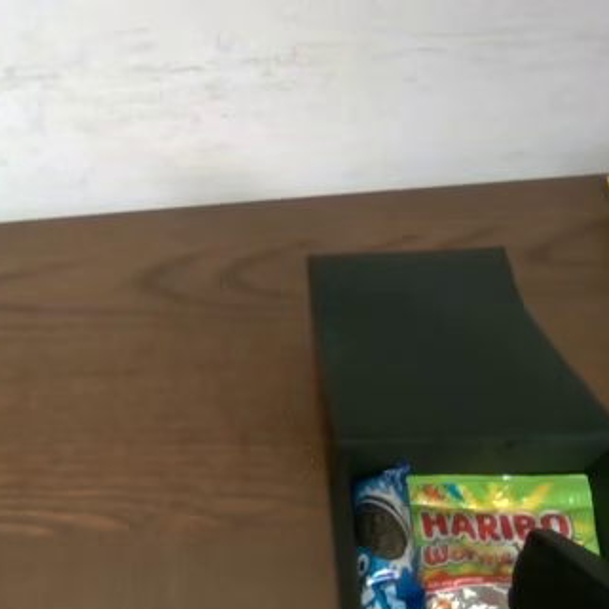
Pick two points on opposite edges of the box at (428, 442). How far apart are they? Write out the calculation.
Actual span ~ 20.9 cm
Edge pixels: (329, 472), (593, 395)
Span in the image = sqrt((593 - 329)**2 + (472 - 395)**2) = 275 px
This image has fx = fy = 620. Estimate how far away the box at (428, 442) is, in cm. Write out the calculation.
Distance = focal length * actual span / span in the image = 620 * 20.9 / 275 = 47.1 cm
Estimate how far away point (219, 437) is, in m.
0.54
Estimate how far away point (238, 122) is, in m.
0.63
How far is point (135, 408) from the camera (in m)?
0.56
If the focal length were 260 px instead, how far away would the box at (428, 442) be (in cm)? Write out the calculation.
Distance = focal length * actual span / span in the image = 260 * 20.9 / 275 = 19.8 cm
